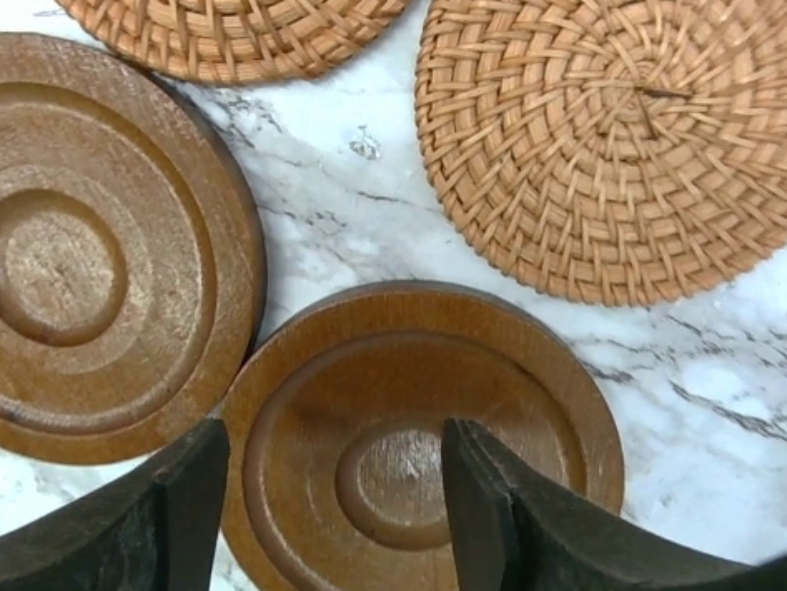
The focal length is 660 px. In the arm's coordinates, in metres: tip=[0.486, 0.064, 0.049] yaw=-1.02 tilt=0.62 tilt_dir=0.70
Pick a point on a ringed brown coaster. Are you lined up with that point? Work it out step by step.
Ringed brown coaster: at (336, 412)
Where the gripper would land, going straight down: (345, 395)
Offset right in the image ~ -0.002 m
Offset up in the image ~ -0.006 m
Image right, in the arm's axes = (cos(yaw), sin(yaw)) = (cos(-1.02), sin(-1.02)) = (0.523, -0.852)
Image up, in the arm's axes = (-sin(yaw), cos(yaw)) = (0.852, 0.523)
Move = offset right * image right + offset up * image up = -0.002 * (0.523, -0.852) + (-0.006) * (0.852, 0.523) = (-0.006, -0.001) m
Target = tip + move = (0.486, 0.064) + (-0.006, -0.001) = (0.480, 0.063) m
Distance to move = sqrt((-0.006)**2 + (-0.001)**2) = 0.006 m
Lined up (within 0.02 m)? 0.006 < 0.02, so yes
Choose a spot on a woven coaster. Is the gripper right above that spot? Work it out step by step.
Woven coaster: at (203, 14)
Where the gripper would land, going straight down: (345, 395)
Offset right in the image ~ -0.032 m
Offset up in the image ~ 0.091 m
Image right, in the arm's axes = (cos(yaw), sin(yaw)) = (cos(-1.02), sin(-1.02)) = (0.523, -0.852)
Image up, in the arm's axes = (-sin(yaw), cos(yaw)) = (0.852, 0.523)
Move = offset right * image right + offset up * image up = -0.032 * (0.523, -0.852) + 0.091 * (0.852, 0.523) = (0.061, 0.075) m
Target = tip + move = (0.486, 0.064) + (0.061, 0.075) = (0.547, 0.139) m
Distance to move = sqrt(0.061**2 + 0.075**2) = 0.097 m
Lined up (within 0.02 m)? 0.097 >= 0.02, so no
